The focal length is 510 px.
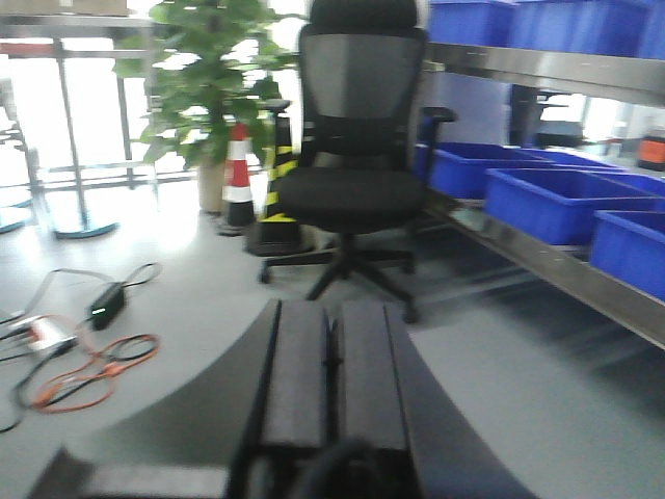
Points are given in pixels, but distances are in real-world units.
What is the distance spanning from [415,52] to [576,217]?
0.91 m

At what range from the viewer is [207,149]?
2351 millimetres

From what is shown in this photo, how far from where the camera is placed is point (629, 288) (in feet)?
4.59

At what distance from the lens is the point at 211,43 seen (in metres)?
2.36

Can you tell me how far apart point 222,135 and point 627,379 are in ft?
5.92

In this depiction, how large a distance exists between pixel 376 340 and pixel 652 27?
163.1 centimetres

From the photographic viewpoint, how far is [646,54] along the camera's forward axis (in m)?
1.40

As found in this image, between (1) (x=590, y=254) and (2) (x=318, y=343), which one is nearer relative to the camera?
(2) (x=318, y=343)

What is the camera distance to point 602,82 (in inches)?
54.70

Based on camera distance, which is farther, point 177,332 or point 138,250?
point 138,250

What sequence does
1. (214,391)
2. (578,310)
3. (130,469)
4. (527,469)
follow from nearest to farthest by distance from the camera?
(130,469) < (214,391) < (527,469) < (578,310)

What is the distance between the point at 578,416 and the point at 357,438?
5.169 ft

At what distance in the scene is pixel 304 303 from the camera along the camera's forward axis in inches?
4.65

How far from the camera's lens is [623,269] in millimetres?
1429

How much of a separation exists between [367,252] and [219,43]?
1.24m

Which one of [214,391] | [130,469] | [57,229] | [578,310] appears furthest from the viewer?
[57,229]

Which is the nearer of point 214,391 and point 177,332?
point 214,391

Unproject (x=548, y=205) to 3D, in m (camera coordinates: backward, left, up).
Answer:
(-1.507, -0.671, 0.063)

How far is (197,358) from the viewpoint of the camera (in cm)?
157.0

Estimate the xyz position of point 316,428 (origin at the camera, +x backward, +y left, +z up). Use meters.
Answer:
(-0.082, 0.000, -0.032)

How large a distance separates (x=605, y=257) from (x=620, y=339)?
53.1 cm

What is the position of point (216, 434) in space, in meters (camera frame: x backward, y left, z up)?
(-0.072, 0.014, -0.029)

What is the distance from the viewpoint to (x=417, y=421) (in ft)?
0.27
